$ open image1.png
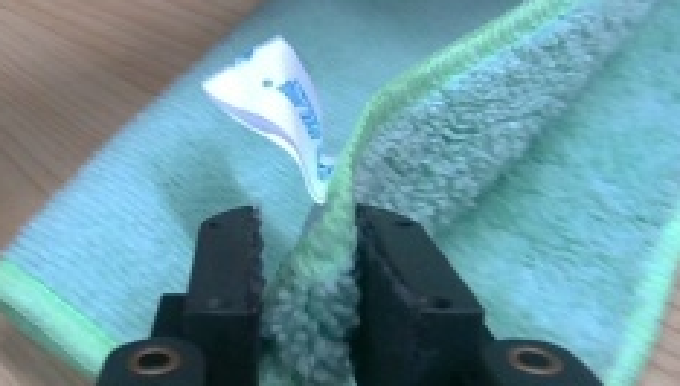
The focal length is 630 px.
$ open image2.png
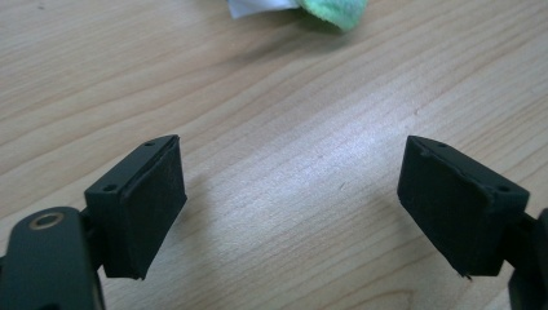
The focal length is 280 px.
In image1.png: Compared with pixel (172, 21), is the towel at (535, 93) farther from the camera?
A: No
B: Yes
A
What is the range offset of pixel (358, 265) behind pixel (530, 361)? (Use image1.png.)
2.2 cm.
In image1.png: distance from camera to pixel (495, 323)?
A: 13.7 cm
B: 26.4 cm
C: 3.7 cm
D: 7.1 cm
A
